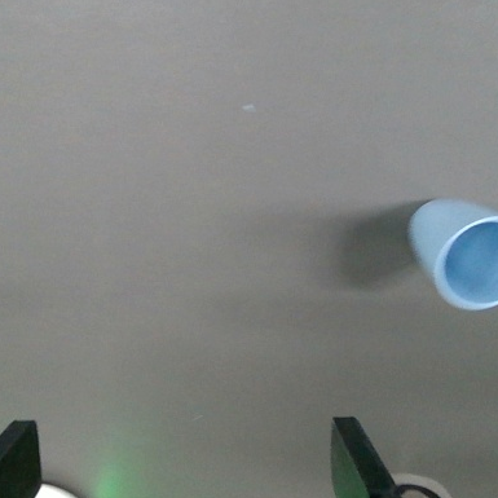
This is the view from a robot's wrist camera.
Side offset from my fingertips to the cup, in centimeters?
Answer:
Should be 25.0 cm to the right.
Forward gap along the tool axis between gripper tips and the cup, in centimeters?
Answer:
Something like 30.3 cm.
